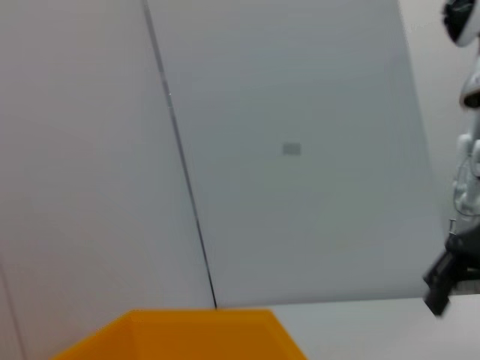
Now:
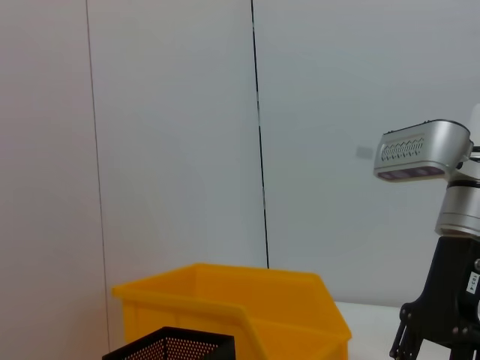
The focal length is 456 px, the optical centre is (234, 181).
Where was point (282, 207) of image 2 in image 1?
[217, 217]
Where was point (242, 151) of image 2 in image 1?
[166, 165]
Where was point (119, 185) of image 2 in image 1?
[24, 240]
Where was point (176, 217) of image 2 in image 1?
[101, 258]
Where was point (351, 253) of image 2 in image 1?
[295, 256]
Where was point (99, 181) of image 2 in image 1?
out of view
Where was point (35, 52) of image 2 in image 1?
out of view
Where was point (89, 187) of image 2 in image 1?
out of view
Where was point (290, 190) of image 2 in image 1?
[223, 198]
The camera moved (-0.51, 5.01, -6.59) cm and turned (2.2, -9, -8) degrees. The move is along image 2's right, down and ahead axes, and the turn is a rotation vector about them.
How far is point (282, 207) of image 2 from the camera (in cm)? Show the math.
Match in image 1: (217, 217)
Lens distortion: small
Corrected for the turn = (217, 217) rotated by (-2.2, 9, 8) degrees = (283, 237)
Parallax in y = 237 - 207 = 30 px
Pixels from centre = 237 - 181 = 56 px
Depth = (focal length × move down - pixels from centre × move ahead) / parallax = (456 × 5.01 - 56 × (-6.59)) / 30 = (2284.56 - (-369.04)) / 30 = 2653.6 / 30 = 88.5 cm
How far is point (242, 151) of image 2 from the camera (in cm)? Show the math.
Match in image 1: (166, 165)
Lens distortion: small
Corrected for the turn = (166, 165) rotated by (-2.2, 9, 8) degrees = (240, 178)
Parallax in y = 178 - 151 = 27 px
Pixels from centre = 178 - 181 = -3 px
Depth = (focal length × move down - pixels from centre × move ahead) / parallax = (456 × 5.01 - (-3) × (-6.59)) / 27 = (2284.56 - 19.77) / 27 = 2264.79 / 27 = 83.9 cm
